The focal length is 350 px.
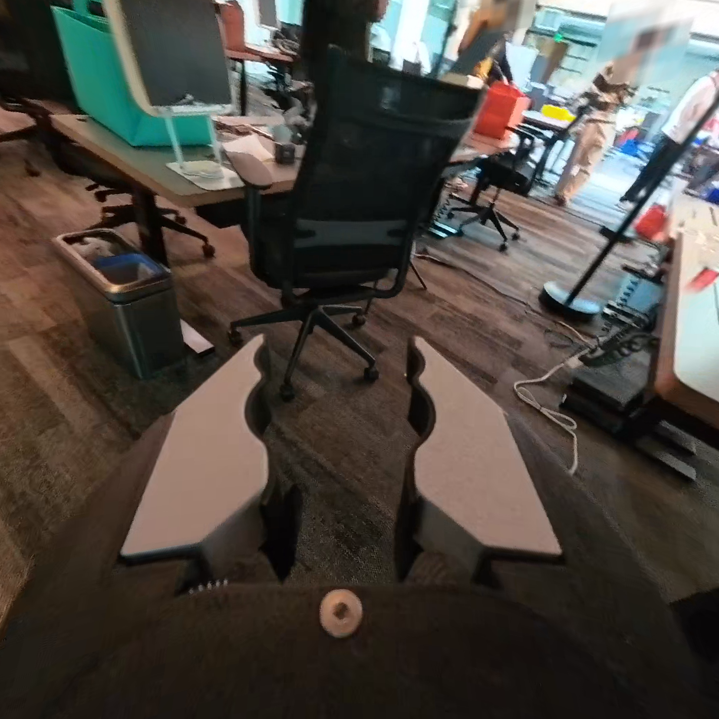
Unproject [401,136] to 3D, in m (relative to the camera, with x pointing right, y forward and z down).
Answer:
(0.097, 0.919, -0.558)

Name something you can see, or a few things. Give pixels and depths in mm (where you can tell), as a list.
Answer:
- black mesh office chair [360,174]
- light table [714,345]: 564 mm
- desk [162,161]: 1077 mm
- steel waste bin [127,293]: 1068 mm
- teal box [110,74]: 1006 mm

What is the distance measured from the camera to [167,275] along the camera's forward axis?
3.824 ft

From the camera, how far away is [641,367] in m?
2.135

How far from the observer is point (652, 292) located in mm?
2936

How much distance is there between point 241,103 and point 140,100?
373.0cm

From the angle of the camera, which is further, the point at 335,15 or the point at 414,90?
the point at 335,15

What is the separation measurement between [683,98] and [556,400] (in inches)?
197.24

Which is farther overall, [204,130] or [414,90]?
[204,130]

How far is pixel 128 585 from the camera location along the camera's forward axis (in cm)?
5.3

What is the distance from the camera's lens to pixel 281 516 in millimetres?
1026

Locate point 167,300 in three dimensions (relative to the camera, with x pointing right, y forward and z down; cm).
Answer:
(-68.0, 119.3, -19.9)

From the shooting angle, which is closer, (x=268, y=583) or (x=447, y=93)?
(x=268, y=583)

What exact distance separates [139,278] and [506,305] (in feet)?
6.806

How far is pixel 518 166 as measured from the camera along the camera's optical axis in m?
2.802

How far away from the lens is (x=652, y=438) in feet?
5.463

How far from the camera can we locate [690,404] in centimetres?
46.2

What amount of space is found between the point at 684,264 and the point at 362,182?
0.799 m
